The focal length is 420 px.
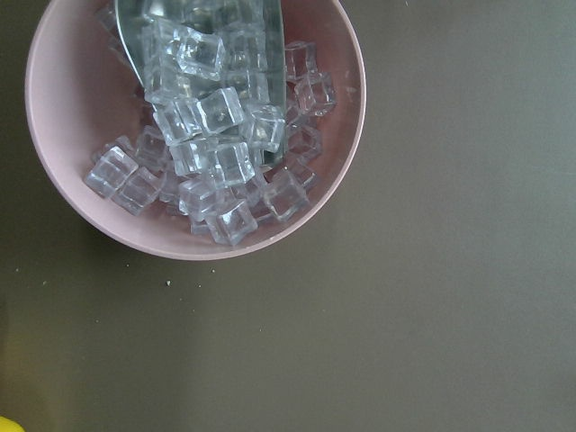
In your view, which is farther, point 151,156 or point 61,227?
point 61,227

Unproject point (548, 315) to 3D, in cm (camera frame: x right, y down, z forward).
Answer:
(22.1, 8.6, 35.4)

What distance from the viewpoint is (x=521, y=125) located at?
0.353 metres

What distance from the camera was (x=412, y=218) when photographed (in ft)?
1.143

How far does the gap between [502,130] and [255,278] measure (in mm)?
243

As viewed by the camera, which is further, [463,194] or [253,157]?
[463,194]

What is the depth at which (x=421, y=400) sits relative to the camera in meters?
0.348

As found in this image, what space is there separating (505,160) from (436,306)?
136 mm

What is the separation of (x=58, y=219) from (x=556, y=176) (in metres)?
0.416

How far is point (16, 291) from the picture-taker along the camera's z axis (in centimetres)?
33.3

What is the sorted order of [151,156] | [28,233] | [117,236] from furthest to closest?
[28,233], [151,156], [117,236]

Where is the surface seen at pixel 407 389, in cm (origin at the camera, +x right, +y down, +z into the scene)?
(9.9, 14.6, 34.8)

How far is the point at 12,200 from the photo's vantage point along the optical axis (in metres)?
0.333

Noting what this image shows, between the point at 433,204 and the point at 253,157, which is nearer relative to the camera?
the point at 253,157

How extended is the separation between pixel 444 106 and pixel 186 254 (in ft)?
0.807

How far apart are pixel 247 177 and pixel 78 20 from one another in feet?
0.476

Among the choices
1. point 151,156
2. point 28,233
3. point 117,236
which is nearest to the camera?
point 117,236

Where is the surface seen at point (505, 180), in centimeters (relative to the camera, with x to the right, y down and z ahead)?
(18.3, -2.9, 35.2)

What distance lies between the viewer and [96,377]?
0.336 meters

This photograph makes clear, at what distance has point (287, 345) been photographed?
13.51 inches

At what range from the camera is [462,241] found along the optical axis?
35.0 centimetres

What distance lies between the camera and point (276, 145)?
25.7cm

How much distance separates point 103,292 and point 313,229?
178 mm
